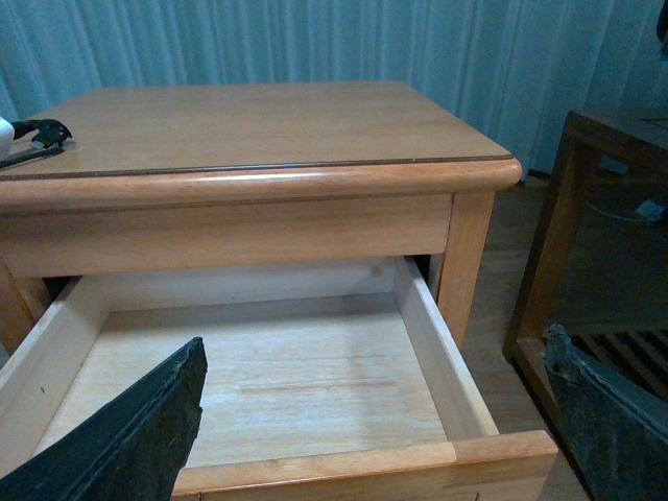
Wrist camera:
point-to-point distance the point at (x=323, y=425)–the dark wooden stand at pixel (x=545, y=235) (cm):
54.0
camera-to-dark wooden stand at pixel (x=545, y=235) distance (cm):
70.3
the point at (x=462, y=211) → the point at (x=415, y=284) length (cm):
8.7
line length the point at (x=482, y=232) to the point at (x=378, y=383) (cm):
16.9
the point at (x=482, y=232) z distance from camera (cm):
37.7
measured depth of the point at (x=415, y=284) (cm):
40.6
the point at (x=378, y=383) or the point at (x=564, y=198) nearer camera:
point at (x=378, y=383)
